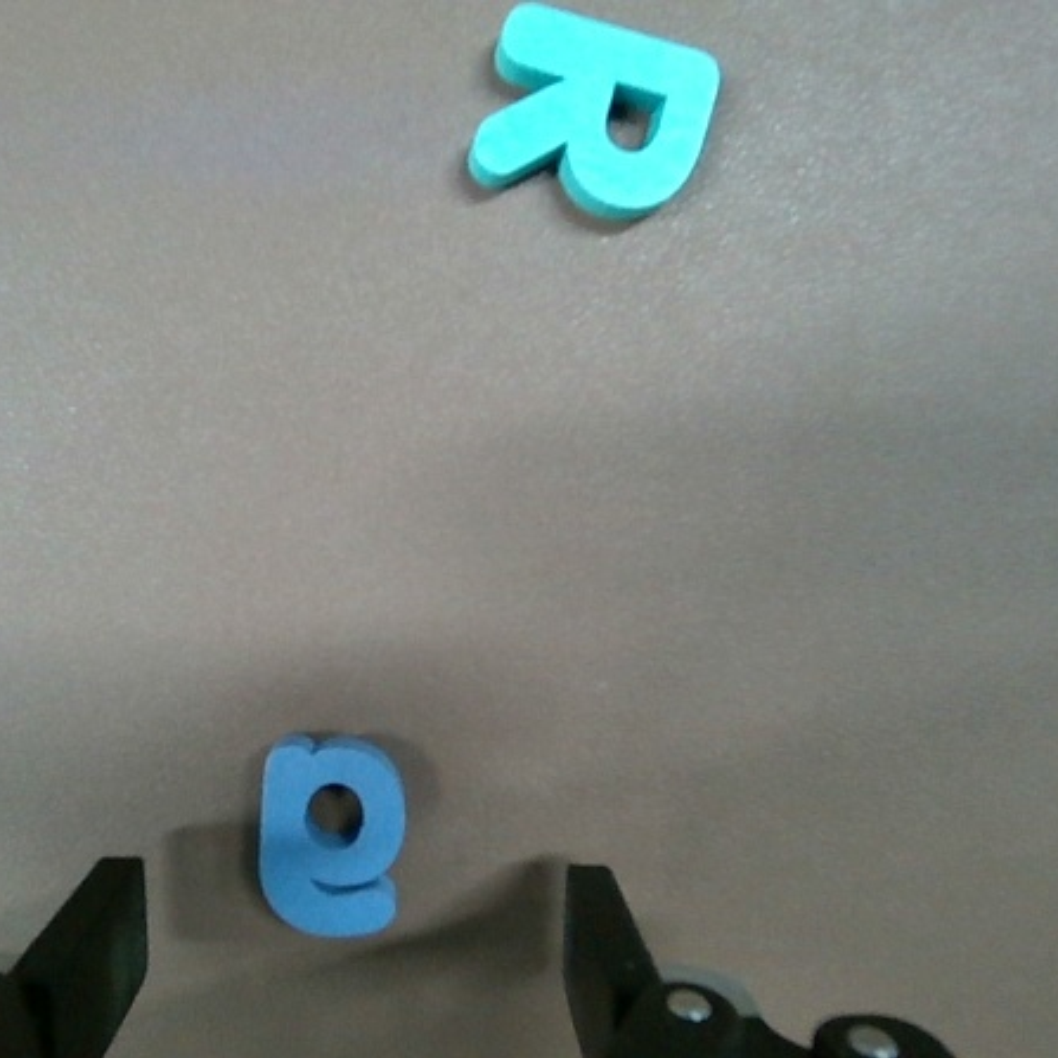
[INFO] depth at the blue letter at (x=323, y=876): 15.1 centimeters
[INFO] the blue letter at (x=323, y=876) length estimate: 3.4 centimeters
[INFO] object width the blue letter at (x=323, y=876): 2.3 centimeters
